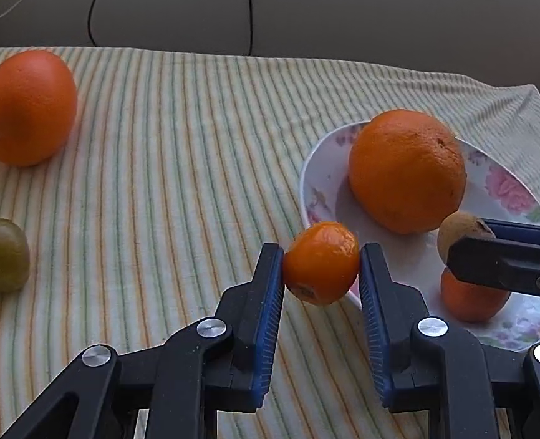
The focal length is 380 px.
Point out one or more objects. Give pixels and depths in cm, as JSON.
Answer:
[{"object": "small tangerine", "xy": [322, 263], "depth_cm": 11.0}, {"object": "flowered plate", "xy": [517, 201], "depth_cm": 22.9}, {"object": "striped tablecloth", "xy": [180, 141], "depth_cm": 24.1}]

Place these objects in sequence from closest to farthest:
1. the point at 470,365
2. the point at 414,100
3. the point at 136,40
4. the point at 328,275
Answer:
the point at 470,365, the point at 328,275, the point at 414,100, the point at 136,40

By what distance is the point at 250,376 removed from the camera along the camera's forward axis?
77 millimetres

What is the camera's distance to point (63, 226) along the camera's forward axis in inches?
7.26

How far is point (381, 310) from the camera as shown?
0.087m

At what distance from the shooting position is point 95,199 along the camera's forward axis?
199 millimetres

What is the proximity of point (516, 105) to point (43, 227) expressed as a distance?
1.615 ft

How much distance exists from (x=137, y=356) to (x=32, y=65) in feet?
0.593

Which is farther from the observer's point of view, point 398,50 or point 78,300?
point 398,50

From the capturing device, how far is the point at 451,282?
0.174m

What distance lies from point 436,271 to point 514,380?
0.151m

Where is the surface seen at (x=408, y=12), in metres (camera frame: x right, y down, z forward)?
(0.214, -0.324, 0.512)

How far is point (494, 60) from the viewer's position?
2.020 ft

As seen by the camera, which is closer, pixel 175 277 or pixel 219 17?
pixel 175 277

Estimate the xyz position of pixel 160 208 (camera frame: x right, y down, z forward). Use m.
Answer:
(-0.061, -0.005, 0.207)

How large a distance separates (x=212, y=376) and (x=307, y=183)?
0.441 feet

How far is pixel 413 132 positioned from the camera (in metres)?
0.183

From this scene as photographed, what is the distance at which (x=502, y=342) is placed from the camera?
0.152 metres
